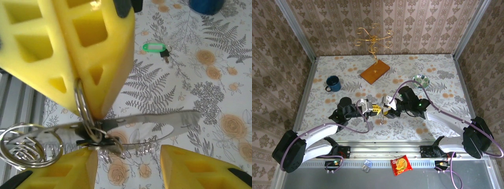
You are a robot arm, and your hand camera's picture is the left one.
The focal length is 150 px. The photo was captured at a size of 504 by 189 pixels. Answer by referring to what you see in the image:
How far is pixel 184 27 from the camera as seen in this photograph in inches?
14.22

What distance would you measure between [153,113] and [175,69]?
0.343 ft

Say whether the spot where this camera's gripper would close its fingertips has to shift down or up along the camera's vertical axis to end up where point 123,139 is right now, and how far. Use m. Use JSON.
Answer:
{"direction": "down", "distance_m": 0.034}

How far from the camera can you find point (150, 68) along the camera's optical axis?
303 millimetres

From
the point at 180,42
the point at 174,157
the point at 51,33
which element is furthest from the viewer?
the point at 180,42

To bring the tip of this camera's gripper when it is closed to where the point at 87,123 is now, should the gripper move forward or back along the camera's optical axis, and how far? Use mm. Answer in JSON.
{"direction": "back", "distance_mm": 32}

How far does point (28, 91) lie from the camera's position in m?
0.279

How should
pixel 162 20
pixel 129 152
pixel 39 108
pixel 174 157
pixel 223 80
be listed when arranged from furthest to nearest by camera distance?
pixel 162 20
pixel 223 80
pixel 39 108
pixel 129 152
pixel 174 157

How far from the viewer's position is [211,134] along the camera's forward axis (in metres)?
0.243

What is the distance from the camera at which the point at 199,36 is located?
346 millimetres

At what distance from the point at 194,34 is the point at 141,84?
18.4cm

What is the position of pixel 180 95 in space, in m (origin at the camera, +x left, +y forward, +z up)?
(-0.095, 0.276, -0.001)

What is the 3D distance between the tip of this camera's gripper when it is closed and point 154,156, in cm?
15.1

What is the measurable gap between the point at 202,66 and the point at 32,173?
0.322 metres

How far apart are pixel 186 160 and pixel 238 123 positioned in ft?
0.786

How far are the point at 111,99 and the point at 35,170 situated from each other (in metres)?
0.044

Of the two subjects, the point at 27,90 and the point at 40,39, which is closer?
the point at 40,39

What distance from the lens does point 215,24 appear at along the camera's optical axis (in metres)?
0.367

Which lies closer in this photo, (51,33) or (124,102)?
(51,33)

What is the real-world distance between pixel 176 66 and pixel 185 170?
271 mm

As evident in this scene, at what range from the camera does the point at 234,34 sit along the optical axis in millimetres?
350

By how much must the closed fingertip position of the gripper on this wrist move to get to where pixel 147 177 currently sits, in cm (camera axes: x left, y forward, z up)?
(-2.7, 12.1, -8.1)

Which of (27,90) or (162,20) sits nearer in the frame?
(27,90)

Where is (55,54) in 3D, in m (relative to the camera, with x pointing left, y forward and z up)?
(0.023, 0.050, 0.013)

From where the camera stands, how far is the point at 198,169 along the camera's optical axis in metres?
0.073

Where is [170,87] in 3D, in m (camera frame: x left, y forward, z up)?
(-0.079, 0.284, 0.014)

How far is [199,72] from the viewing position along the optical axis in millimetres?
299
